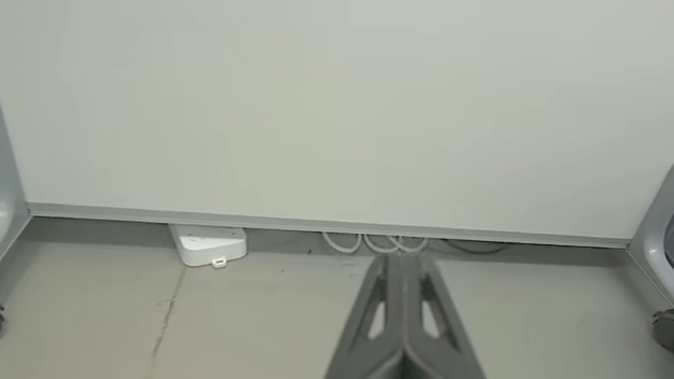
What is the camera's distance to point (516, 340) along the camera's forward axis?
717mm

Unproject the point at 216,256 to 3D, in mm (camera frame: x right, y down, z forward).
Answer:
(-173, 99, 795)

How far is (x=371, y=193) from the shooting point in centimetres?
76.1

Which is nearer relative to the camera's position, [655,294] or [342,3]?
[342,3]

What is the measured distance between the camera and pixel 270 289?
2.514 ft

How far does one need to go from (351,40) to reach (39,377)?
51.9 cm

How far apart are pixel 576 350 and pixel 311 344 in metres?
0.383

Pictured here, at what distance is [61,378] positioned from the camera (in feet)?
2.017

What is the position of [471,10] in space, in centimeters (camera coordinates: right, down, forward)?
(15.8, -21.2, 62.0)

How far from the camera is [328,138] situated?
70.9 cm

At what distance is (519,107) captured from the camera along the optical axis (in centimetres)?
69.0

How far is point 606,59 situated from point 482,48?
17.0 cm

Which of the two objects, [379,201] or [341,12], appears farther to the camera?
[379,201]

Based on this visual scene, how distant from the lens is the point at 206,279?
77.0 cm

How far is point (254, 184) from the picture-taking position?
29.34 inches

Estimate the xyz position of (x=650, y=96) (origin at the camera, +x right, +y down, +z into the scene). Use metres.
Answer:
(0.434, -0.132, 0.686)

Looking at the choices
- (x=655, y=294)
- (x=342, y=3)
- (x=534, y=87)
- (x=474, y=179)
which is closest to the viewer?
(x=342, y=3)

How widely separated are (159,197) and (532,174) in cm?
52.4

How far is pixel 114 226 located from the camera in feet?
2.798

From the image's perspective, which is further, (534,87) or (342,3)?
(534,87)

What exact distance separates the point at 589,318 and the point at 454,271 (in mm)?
226

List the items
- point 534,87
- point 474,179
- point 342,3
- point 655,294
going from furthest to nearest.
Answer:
point 655,294, point 474,179, point 534,87, point 342,3

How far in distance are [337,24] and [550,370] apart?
0.529m
